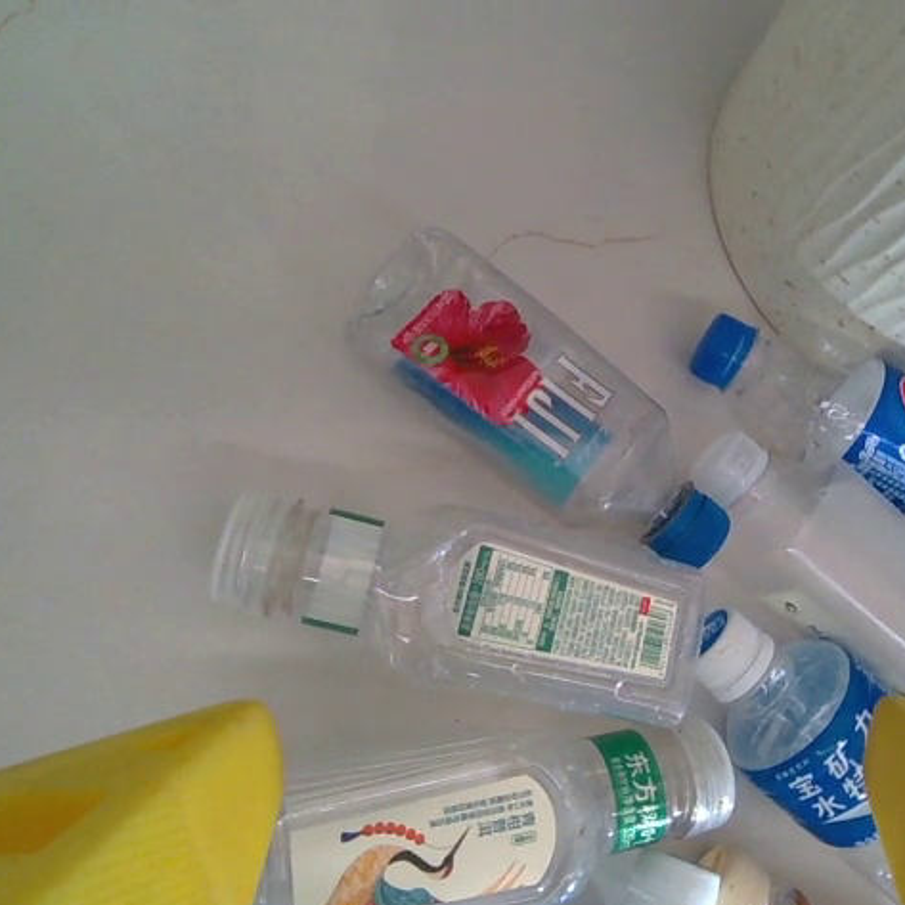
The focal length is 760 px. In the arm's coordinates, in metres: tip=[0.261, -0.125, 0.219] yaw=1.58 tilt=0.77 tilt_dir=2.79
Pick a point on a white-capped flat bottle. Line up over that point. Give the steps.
White-capped flat bottle: pixel (463, 605)
Going straight down, the gripper lands at: (396, 687)
Gap right in the image ≈ 0.014 m
Gap up in the image ≈ 0.027 m
Image right, in the arm's axes = (cos(yaw), sin(yaw)) = (cos(1.58), sin(1.58)) = (-0.009, 1.000)
Image up, in the arm's axes = (-sin(yaw), cos(yaw)) = (-1.000, -0.009)
Move = gap right * image right + gap up * image up = 0.014 * (-0.009, 1.000) + 0.027 * (-1.000, -0.009) = (-0.027, 0.014) m
Goal = tip + move = (0.261, -0.125) + (-0.027, 0.014) = (0.234, -0.111) m
Distance to move = sqrt((-0.027)^2 + 0.014^2) = 0.030 m
Lined up to begin with (within 0.02 m)? 0.030 >= 0.02, so no
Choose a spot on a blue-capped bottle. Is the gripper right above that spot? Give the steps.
Blue-capped bottle: pixel (865, 431)
Going straight down, the gripper lands at: (396, 687)
Gap right in the image ≈ 0.179 m
Gap up in the image ≈ 0.098 m
Image right, in the arm's axes = (cos(yaw), sin(yaw)) = (cos(1.58), sin(1.58)) = (-0.009, 1.000)
Image up, in the arm's axes = (-sin(yaw), cos(yaw)) = (-1.000, -0.009)
Move = gap right * image right + gap up * image up = 0.179 * (-0.009, 1.000) + 0.098 * (-1.000, -0.009) = (-0.100, 0.178) m
Goal = tip + move = (0.261, -0.125) + (-0.100, 0.178) = (0.161, 0.053) m
Distance to move = sqrt((-0.100)^2 + 0.178^2) = 0.204 m
Lined up (within 0.02 m)? 0.204 >= 0.02, so no
